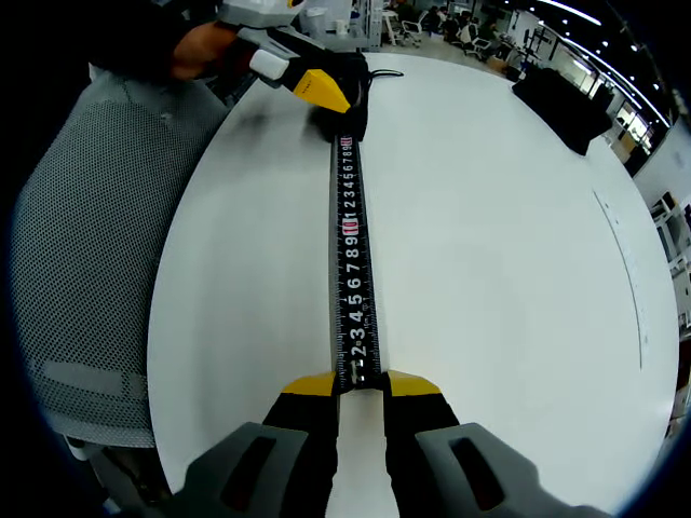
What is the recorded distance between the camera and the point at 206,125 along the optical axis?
8.93 inches

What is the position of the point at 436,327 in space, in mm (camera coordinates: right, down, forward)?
(53, 40, 137)

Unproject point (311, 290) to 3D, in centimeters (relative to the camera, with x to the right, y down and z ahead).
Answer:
(-2.8, 1.7, 14.6)

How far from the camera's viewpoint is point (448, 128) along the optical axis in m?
0.224

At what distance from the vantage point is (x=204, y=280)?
0.148m

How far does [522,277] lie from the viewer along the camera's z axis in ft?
0.491

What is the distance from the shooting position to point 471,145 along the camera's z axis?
0.213m

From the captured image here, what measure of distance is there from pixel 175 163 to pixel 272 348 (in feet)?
0.813

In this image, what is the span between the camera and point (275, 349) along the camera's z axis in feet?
0.430

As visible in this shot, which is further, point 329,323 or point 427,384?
point 329,323

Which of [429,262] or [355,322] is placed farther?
[429,262]

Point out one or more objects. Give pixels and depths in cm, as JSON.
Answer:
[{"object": "blade", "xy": [351, 260], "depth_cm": 14.0}]

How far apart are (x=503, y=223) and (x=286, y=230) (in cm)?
18.3

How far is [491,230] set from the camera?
0.167 meters

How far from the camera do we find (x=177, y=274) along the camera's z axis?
0.150 meters

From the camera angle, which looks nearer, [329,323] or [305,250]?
[329,323]

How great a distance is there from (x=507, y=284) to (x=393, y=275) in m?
0.093

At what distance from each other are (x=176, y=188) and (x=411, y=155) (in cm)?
26.6
